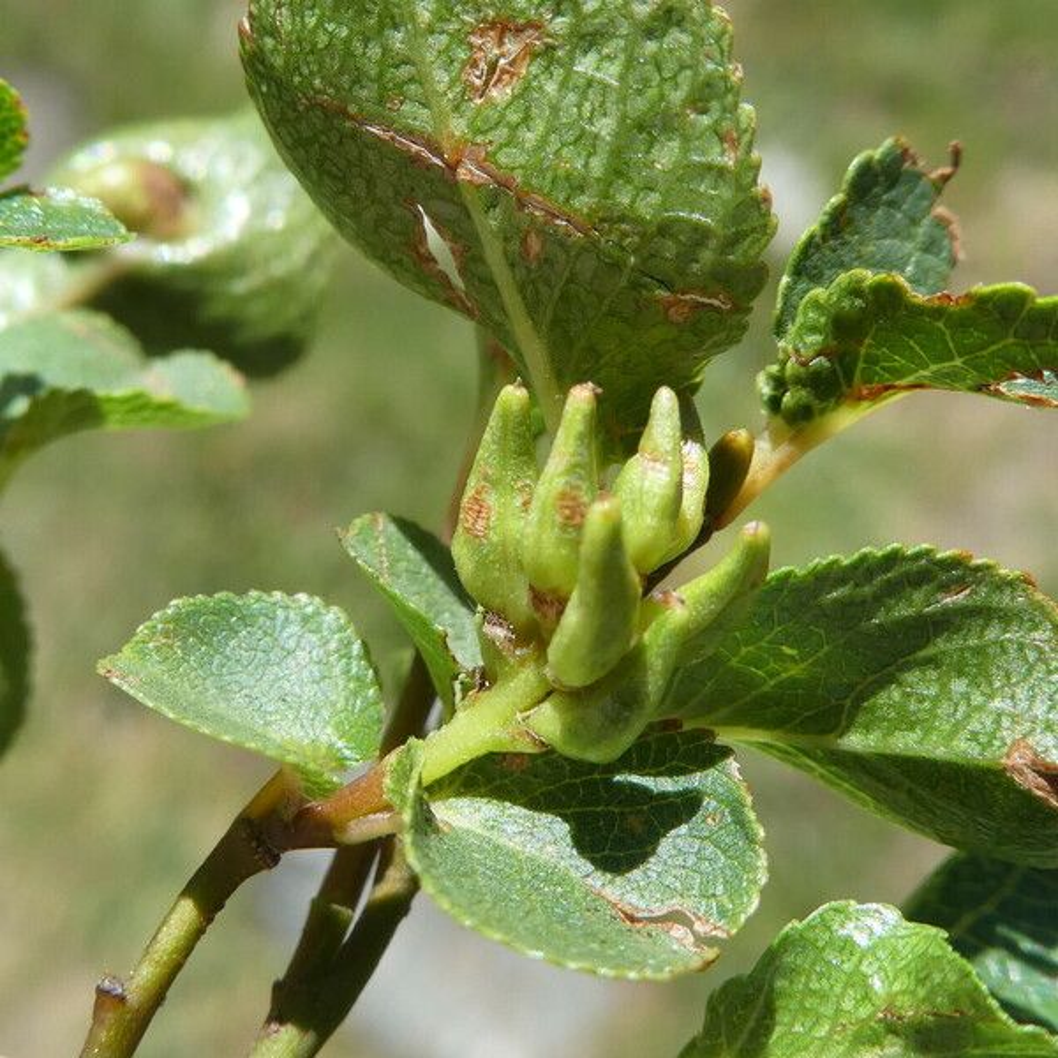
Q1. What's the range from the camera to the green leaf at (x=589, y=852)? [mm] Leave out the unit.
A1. 72

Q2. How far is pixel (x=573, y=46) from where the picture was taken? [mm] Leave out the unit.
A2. 72

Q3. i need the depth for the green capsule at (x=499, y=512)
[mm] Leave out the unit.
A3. 69

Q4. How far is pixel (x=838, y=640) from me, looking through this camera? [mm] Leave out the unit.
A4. 74

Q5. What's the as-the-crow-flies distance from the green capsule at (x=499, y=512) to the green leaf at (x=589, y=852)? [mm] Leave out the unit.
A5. 11

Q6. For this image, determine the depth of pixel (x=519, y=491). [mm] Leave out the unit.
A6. 69

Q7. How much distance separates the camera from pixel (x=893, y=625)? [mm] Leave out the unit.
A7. 73

